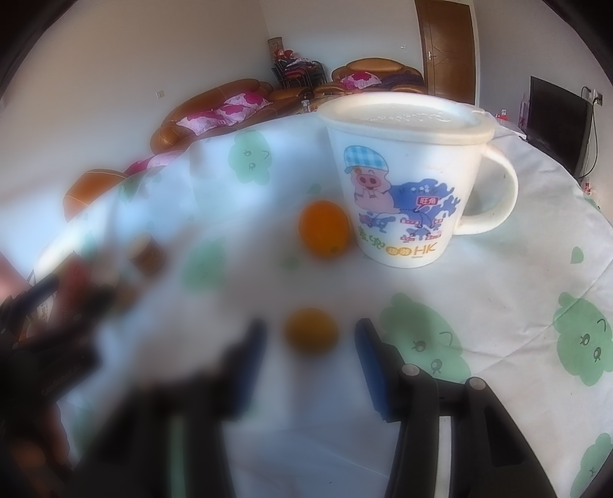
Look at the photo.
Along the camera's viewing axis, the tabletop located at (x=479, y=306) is 116 millimetres out.
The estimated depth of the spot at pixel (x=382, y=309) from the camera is 133 millimetres.
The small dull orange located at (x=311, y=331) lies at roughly 112 millimetres from the camera.
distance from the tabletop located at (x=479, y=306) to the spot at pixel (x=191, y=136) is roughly 2516 millimetres
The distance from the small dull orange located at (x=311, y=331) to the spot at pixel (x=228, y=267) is 96 millimetres.
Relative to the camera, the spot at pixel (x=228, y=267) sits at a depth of 177 millimetres.
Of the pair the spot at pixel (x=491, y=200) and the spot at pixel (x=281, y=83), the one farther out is the spot at pixel (x=281, y=83).
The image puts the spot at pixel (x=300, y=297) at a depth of 149 millimetres.
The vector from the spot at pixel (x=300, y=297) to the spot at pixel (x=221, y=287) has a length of 62 millimetres.
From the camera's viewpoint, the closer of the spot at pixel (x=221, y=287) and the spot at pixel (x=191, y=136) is the spot at pixel (x=221, y=287).
